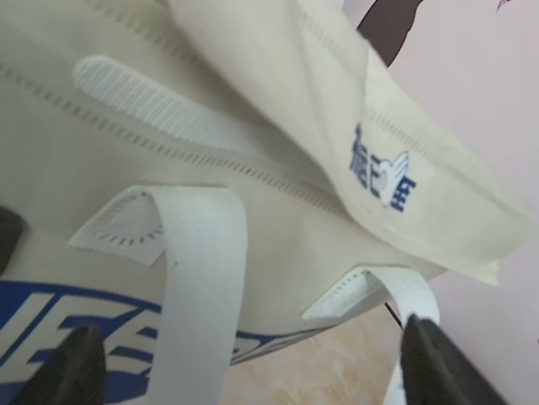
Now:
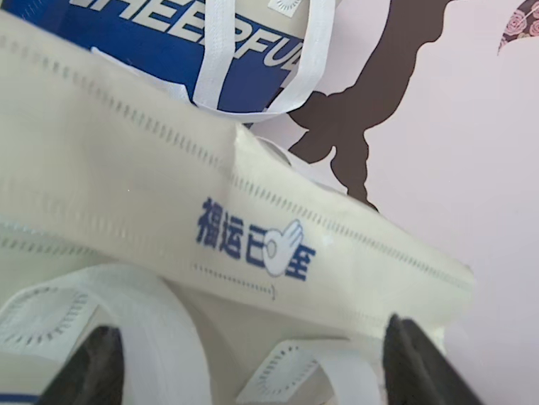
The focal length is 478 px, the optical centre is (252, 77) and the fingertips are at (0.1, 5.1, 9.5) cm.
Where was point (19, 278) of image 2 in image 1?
[128, 176]
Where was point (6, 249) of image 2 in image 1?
[126, 142]
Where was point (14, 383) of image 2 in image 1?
[99, 279]
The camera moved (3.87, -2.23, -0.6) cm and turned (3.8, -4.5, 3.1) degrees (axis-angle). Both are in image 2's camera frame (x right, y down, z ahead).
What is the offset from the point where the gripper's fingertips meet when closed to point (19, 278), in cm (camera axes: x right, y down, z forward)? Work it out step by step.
Match in image 1: (128, 176)
Lens distortion: small
Without the rotation = (128, 176) rotated by (-3.8, 4.5, -3.1) degrees = (172, 213)
Disparity in x = 172 - 19 = 153 px
Pixels from centre = 172 - 252 = -80 px
Depth = (focal length × move right - pixels from centre × move ahead) / disparity = (478 × 3.87 - (-80) × (-0.6)) / 153 = (1849.86 - 48) / 153 = 1801.86 / 153 = 11.8 cm
Right of the camera ≈ -5.8 cm
Down from the camera ≈ 4.6 cm
Offset = (right, down, depth) - fingertips = (-5.8, 4.6, 11.8) - (0.1, 5.1, 9.5) = (-5.9, -0.5, 2.3) cm
Between the fingers? no
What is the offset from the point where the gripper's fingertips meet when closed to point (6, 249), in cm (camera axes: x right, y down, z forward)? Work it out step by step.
Match in image 1: (126, 142)
Lens distortion: small
Without the rotation = (126, 142) rotated by (-3.8, 4.5, -3.1) degrees = (169, 179)
Disparity in x = 169 - 6 = 163 px
Pixels from centre = 169 - 252 = -83 px
Depth = (focal length × move right - pixels from centre × move ahead) / disparity = (478 × 3.87 - (-83) × (-0.6)) / 163 = (1849.86 - 49.8) / 163 = 1800.06 / 163 = 11.0 cm
Right of the camera ≈ -5.7 cm
Down from the camera ≈ 3.7 cm
Offset = (right, down, depth) - fingertips = (-5.7, 3.7, 11.0) - (0.1, 5.1, 9.5) = (-5.8, -1.4, 1.5) cm
Between the fingers? no
